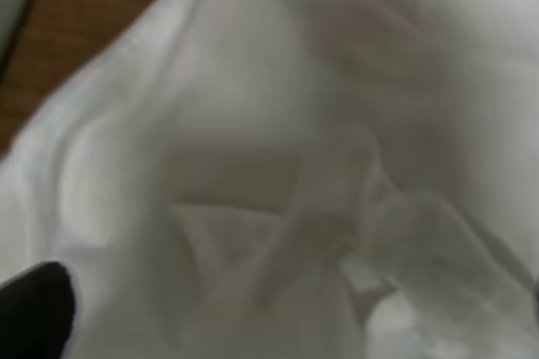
* **Cam view up-or-down from the tool axis for the white garment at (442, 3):** Up
* **the white garment left/right from fingers:** Right 0.056 m
* **fingertip plane to the white garment:** 0.142 m
